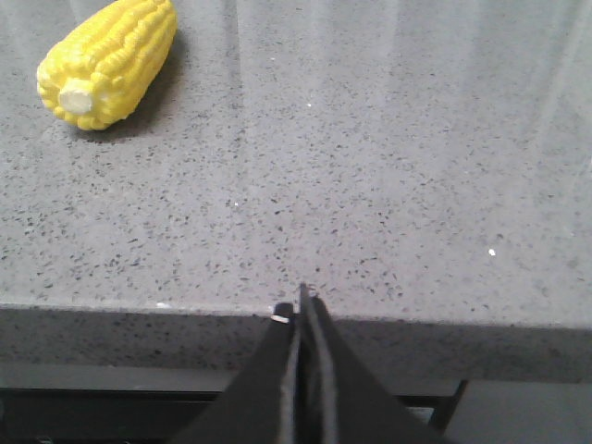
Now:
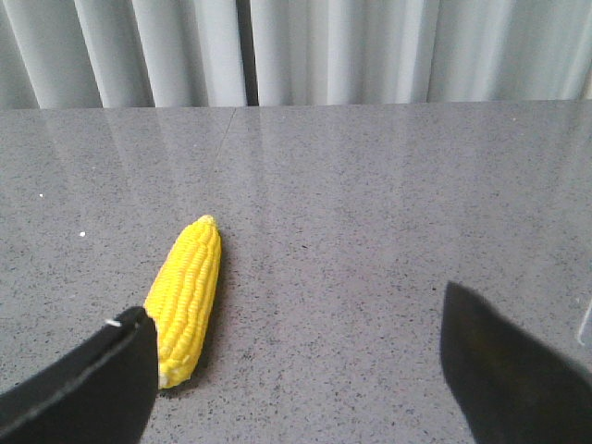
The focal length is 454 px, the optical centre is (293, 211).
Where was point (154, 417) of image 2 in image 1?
[76, 157]
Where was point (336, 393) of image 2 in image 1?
[311, 145]
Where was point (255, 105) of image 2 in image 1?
out of view
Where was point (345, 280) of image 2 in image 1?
[327, 67]
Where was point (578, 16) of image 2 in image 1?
out of view
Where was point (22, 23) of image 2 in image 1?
out of view
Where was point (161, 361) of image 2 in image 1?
[84, 75]
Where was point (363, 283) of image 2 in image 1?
[348, 69]
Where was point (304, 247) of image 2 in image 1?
[279, 43]
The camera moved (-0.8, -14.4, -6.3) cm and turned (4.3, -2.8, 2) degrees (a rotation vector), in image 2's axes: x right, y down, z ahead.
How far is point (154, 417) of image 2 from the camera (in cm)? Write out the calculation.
Same point in image 1: (76, 157)
Lens distortion: small
With the camera's turn undone = (76, 157) rotated by (-4.3, 2.8, -2) degrees = (103, 199)
Shift in y = 199 - 417 = -218 px
Pixels from centre = 199 - 211 = -12 px
Depth = (focal length × move down - pixels from centre × move ahead) / shift = (454 × (-14.4) - (-12) × (-6.3)) / (-218) = (-6537.6 - 75.6) / (-218) = -6613.2 / (-218) = 30.3 cm
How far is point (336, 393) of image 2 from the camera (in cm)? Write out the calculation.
Same point in image 1: (311, 145)
Lens distortion: small
With the camera's turn undone = (311, 145) rotated by (-4.3, 2.8, -2) degrees = (331, 178)
Shift in y = 178 - 393 = -215 px
Pixels from centre = 178 - 211 = -33 px
Depth = (focal length × move down - pixels from centre × move ahead) / shift = (454 × (-14.4) - (-33) × (-6.3)) / (-215) = (-6537.6 - 207.9) / (-215) = -6745.5 / (-215) = 31.4 cm
